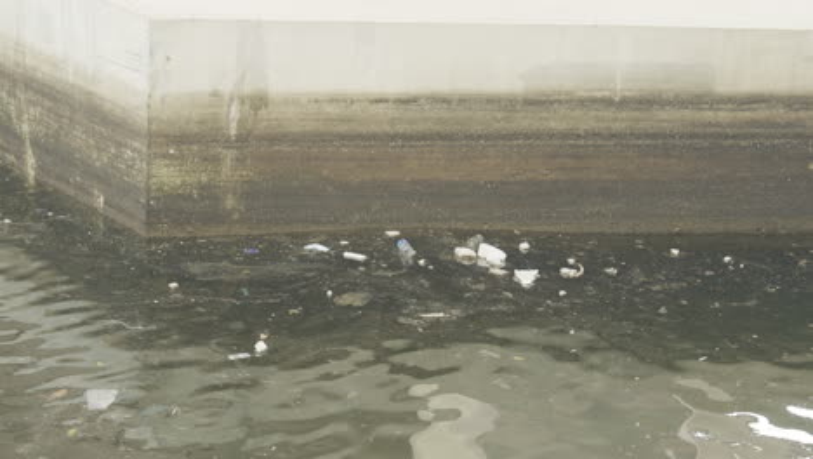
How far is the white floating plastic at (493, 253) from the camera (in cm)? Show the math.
Edges: (477, 249), (506, 262)
Actual span: about 23.5 cm
Span in pixels = sqrt((506 - 477)^2 + (262 - 249)^2) = 32 px
Focal length: about 1160 px
Distance from the camera = focal length * actual span / span in pixels = 1160 * 23.5 / 32 = 851.9 cm
